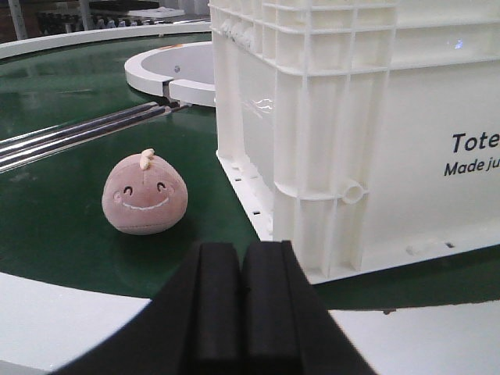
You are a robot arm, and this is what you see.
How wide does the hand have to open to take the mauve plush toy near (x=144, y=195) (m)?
0.078 m

